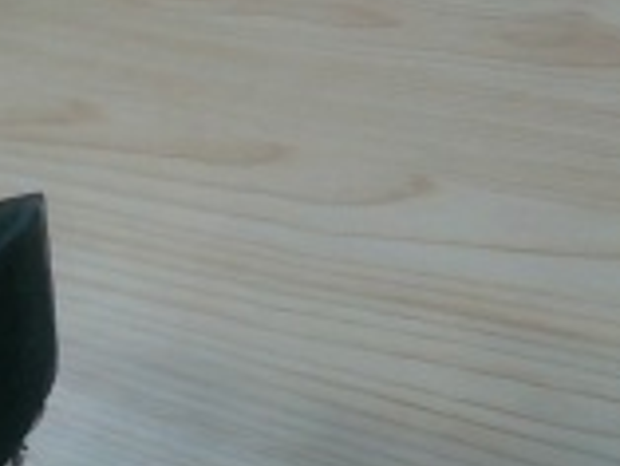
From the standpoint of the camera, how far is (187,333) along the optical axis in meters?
0.162

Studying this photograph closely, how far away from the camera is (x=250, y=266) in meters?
0.173

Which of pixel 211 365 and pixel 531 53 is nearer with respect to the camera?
pixel 211 365

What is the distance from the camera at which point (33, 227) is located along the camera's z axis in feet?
0.285

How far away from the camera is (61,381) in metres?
0.154

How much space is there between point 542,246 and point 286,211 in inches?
2.12

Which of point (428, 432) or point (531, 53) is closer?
point (428, 432)

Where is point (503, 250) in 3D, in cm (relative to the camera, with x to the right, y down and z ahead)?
(4.0, 0.4, 17.6)

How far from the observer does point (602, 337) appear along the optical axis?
0.162 meters

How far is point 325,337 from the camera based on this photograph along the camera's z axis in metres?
0.161

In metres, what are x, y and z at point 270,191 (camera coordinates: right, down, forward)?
(-0.009, -0.009, 0.188)

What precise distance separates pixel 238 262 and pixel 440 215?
44 millimetres

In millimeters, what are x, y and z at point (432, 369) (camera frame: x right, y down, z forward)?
(22, 25, 157)

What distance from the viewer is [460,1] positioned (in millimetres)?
239

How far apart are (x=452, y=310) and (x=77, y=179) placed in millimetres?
87

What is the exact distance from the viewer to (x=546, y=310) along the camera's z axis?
16.6 centimetres

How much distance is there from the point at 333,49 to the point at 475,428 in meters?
0.113

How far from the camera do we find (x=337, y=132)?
0.201 m

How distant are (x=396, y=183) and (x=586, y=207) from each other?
0.135ft
